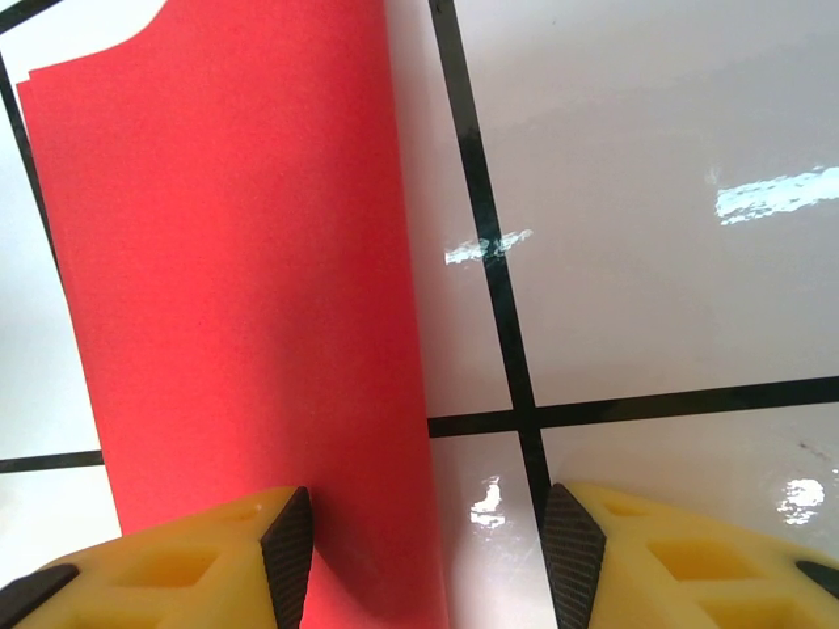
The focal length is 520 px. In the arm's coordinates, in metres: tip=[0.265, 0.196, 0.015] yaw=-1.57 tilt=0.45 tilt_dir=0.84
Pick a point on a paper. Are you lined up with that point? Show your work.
Paper: pixel (237, 302)
Spot straight below the gripper: (439, 497)
Error right in the image ≈ -0.041 m
Error up in the image ≈ 0.037 m
Image right, in the arm's axes = (cos(yaw), sin(yaw)) = (cos(-1.57), sin(-1.57)) = (0.001, -1.000)
Image up, in the arm's axes = (-sin(yaw), cos(yaw)) = (1.000, 0.001)
Move = error right × image right + error up × image up = -0.041 × (0.001, -1.000) + 0.037 × (1.000, 0.001) = (0.037, 0.041) m
New position = tip + move = (0.265, 0.196) + (0.037, 0.041) = (0.302, 0.237) m
Length of the move = √(0.037² + 0.041²) = 0.055 m
Lined up (within 0.02 m)? 0.055 ≥ 0.02, so no
